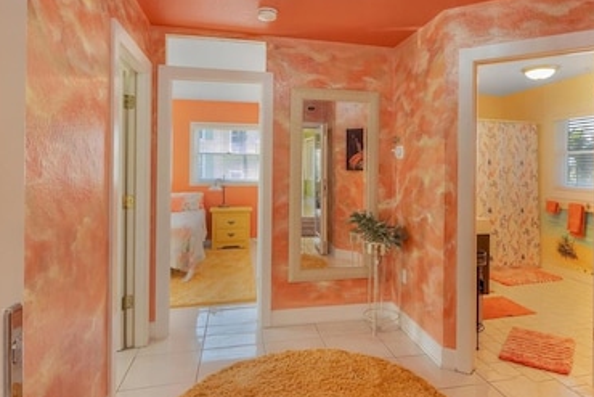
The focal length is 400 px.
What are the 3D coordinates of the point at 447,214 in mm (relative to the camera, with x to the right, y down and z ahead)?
(1038, 105, 2615)

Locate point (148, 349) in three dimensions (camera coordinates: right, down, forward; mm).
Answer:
(-1061, 1102, 3201)

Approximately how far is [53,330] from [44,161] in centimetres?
64

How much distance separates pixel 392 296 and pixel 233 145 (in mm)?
4273

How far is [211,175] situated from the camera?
687 centimetres

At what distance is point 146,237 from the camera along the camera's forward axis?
3.18 meters

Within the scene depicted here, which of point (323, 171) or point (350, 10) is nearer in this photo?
point (350, 10)

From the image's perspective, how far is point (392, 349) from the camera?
9.82 ft

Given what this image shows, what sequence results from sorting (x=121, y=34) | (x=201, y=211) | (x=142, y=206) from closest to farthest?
(x=121, y=34) → (x=142, y=206) → (x=201, y=211)

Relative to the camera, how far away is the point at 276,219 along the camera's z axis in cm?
346

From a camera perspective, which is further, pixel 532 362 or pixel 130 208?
pixel 130 208

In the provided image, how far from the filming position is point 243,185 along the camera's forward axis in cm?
696

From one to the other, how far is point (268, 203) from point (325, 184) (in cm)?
52

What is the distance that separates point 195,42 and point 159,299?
2091 mm

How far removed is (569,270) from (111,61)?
5.28 m

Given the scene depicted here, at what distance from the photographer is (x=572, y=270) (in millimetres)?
4622

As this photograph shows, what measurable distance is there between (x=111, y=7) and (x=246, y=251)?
447cm

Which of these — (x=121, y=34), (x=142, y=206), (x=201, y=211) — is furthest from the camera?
(x=201, y=211)

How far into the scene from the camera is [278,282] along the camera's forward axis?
3512 mm

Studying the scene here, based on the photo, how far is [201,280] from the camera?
192 inches

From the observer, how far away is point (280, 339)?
3.24m

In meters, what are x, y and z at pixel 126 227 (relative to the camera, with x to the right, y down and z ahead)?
(-1.22, 0.20, 3.15)

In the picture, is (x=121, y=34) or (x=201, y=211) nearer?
(x=121, y=34)
